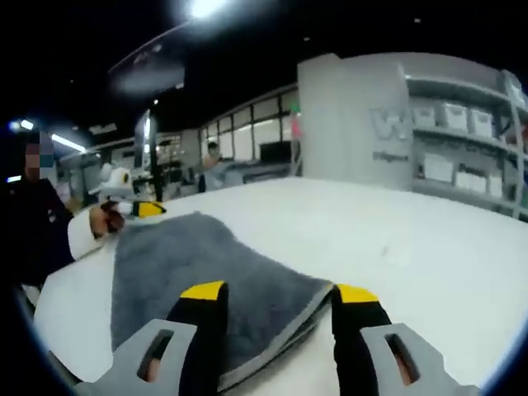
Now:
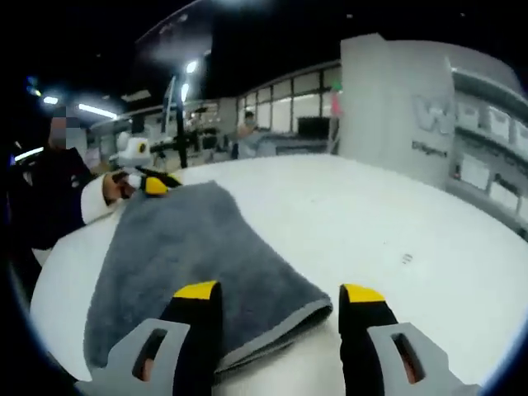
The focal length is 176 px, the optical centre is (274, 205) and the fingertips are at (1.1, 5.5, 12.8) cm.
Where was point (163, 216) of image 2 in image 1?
[163, 243]
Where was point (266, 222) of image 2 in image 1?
[258, 242]
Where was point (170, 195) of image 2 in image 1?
[162, 227]
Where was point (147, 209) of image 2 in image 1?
[142, 238]
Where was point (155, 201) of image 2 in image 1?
[148, 232]
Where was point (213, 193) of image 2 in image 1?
[204, 222]
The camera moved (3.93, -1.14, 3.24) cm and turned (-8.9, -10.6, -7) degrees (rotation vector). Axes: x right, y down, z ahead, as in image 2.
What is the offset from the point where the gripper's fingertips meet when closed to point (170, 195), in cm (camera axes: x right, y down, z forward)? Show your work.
Match in image 1: (162, 227)
Lens distortion: noticeable, but triangulation still works here
Without the rotation = (162, 227) rotated by (8.9, 10.6, 7) degrees = (203, 188)
Shift in x = 203 - 170 = 33 px
Pixels from centre = 203 - 274 = -71 px
Depth = (focal length * move right - pixels from centre * move ahead) / shift = (176 * 3.93 - (-71) * 3.24) / 33 = (691.68 - (-230.04)) / 33 = 921.72 / 33 = 27.9 cm
Right of the camera ≈ -19.0 cm
Down from the camera ≈ -2.0 cm
Offset = (right, down, depth) - fingertips = (-19.0, -2.0, 27.9) - (1.1, 5.5, 12.8) = (-20.1, -7.5, 15.1) cm
Between the fingers? no
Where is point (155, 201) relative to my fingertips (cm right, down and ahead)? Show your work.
Match in image 1: (148, 232)
Lens distortion: noticeable, but triangulation still works here
Without the rotation = (148, 232) rotated by (8.9, 10.6, 7) degrees = (192, 191)
Shift in x = 192 - 155 = 37 px
Pixels from centre = 192 - 274 = -82 px
Depth = (focal length * move right - pixels from centre * move ahead) / shift = (176 * 3.93 - (-82) * 3.24) / 37 = (691.68 - (-265.68)) / 37 = 957.36 / 37 = 25.9 cm
Right of the camera ≈ -21.1 cm
Down from the camera ≈ -0.7 cm
Offset = (right, down, depth) - fingertips = (-21.1, -0.7, 25.9) - (1.1, 5.5, 12.8) = (-22.2, -6.2, 13.1) cm
Between the fingers? no
